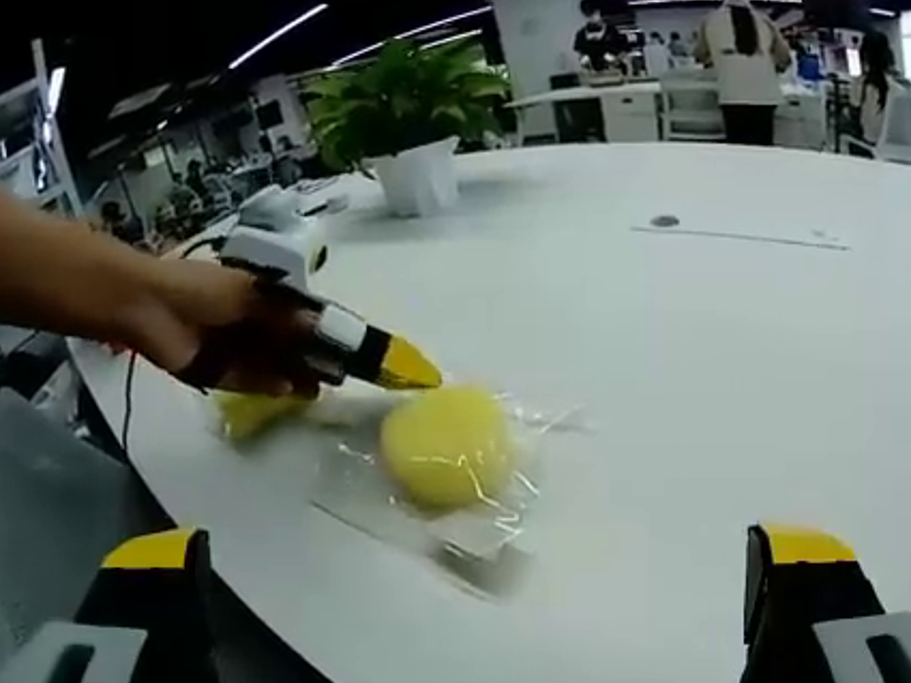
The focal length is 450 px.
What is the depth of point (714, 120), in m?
2.548
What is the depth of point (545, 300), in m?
0.448
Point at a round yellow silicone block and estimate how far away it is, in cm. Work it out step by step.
Position in the image: (444, 442)
Opposite edges: (387, 466), (506, 429)
Size in the image = sqrt((506 - 387)^2 + (466 - 429)^2) = 125 px
Real size ≈ 7.5 cm
Depth = focal length * real size / size in the image = 450 * 7.5 / 125 = 27.0 cm
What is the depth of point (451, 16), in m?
4.756
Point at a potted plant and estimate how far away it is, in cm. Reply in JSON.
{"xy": [397, 114], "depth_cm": 68.7}
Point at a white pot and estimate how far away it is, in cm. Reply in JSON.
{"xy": [416, 178], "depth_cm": 76.4}
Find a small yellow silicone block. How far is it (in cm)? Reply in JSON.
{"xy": [245, 414], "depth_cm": 35.3}
